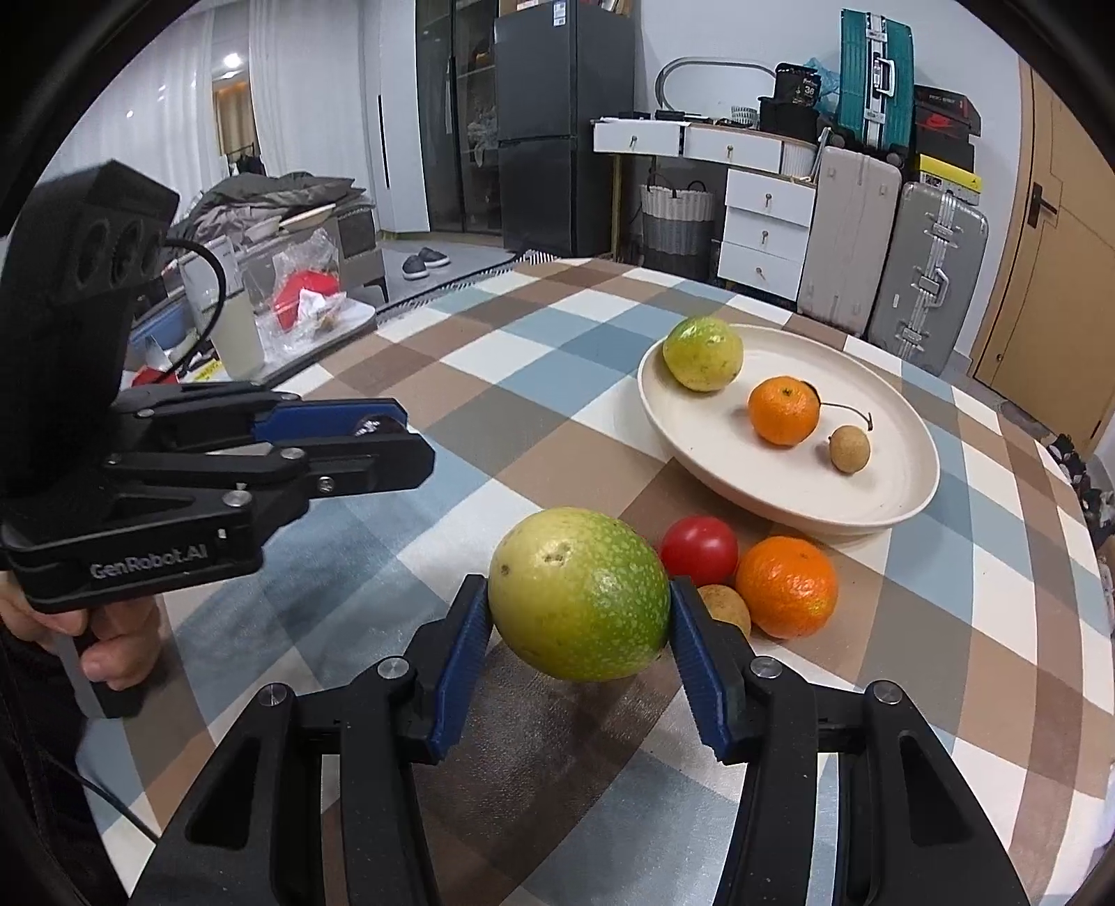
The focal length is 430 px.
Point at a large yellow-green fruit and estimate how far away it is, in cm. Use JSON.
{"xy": [702, 350], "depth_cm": 23.7}
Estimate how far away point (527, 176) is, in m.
1.790
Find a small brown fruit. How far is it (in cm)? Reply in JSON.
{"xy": [849, 448], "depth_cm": 20.4}
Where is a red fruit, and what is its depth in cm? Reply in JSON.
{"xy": [698, 546], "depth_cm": 15.4}
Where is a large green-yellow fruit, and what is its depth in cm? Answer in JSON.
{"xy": [578, 592], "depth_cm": 9.6}
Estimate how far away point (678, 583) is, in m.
0.112
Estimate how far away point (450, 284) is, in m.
1.788
